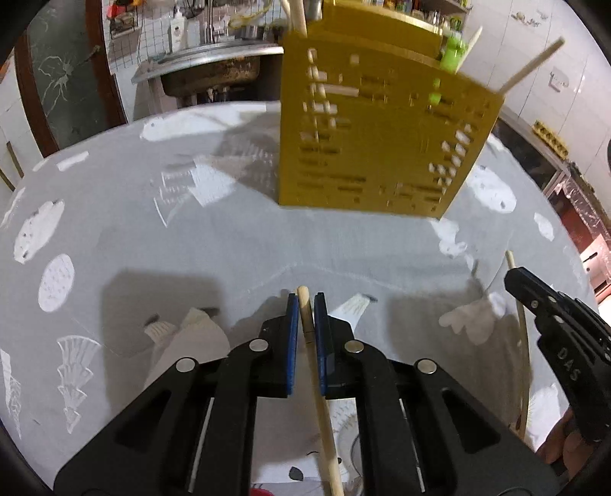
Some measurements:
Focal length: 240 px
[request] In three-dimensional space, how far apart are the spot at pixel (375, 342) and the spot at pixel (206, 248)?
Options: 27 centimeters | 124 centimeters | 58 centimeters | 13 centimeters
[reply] 13 centimeters
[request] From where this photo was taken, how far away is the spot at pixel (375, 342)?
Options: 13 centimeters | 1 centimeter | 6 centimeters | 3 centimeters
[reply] 13 centimeters
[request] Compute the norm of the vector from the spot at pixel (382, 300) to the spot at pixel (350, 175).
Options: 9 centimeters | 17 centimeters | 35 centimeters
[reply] 9 centimeters
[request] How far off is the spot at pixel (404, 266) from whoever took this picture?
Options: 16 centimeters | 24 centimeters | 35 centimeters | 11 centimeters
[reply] 16 centimeters
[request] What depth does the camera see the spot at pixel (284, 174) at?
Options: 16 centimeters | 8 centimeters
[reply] 16 centimeters
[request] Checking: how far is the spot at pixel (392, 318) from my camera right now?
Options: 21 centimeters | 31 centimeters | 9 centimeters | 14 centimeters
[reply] 14 centimeters
